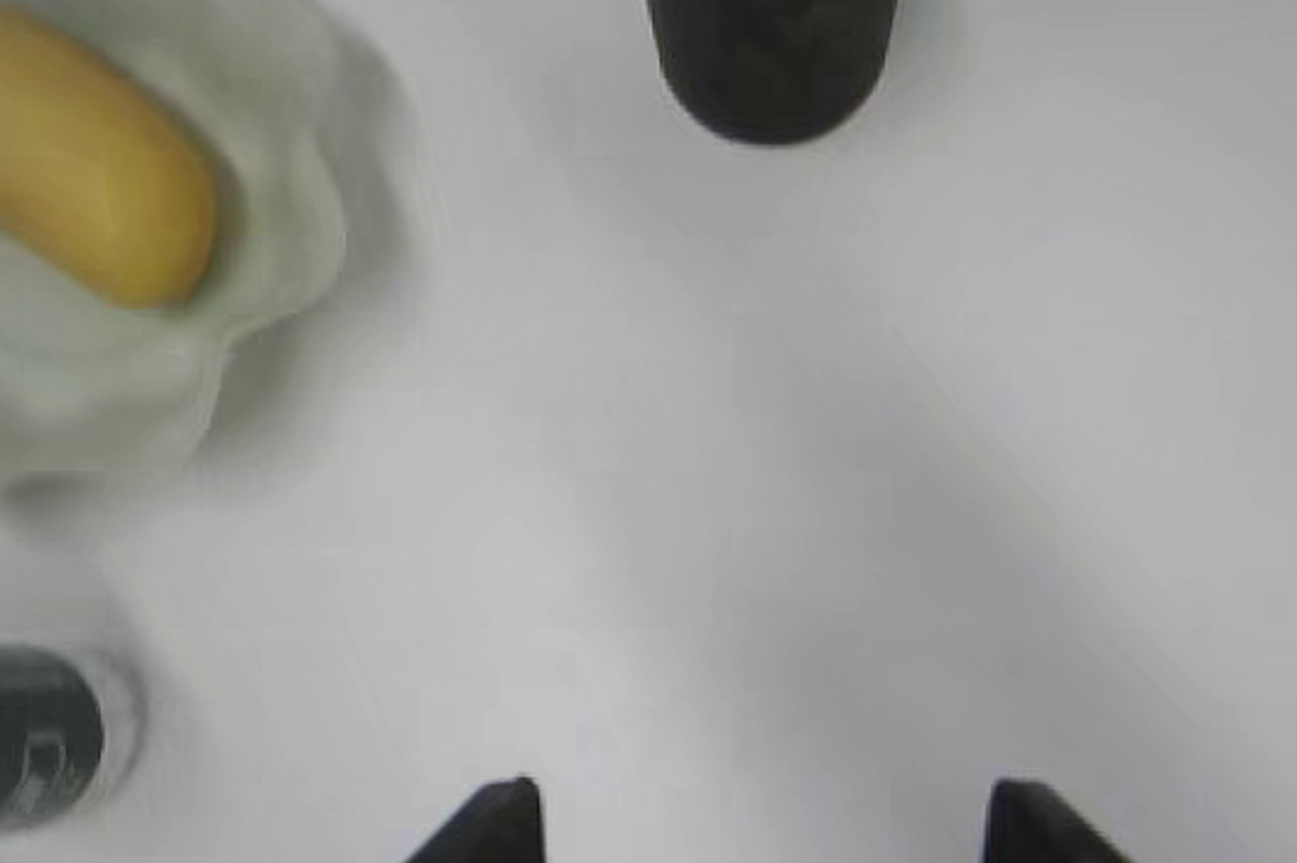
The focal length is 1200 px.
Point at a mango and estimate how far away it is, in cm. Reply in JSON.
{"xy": [82, 158], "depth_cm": 35.8}
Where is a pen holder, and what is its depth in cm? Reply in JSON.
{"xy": [773, 62], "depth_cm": 35.9}
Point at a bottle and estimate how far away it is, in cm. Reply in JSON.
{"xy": [20, 734], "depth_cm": 32.8}
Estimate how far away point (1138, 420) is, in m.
0.386
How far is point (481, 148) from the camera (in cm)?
40.4
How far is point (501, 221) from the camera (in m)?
0.402
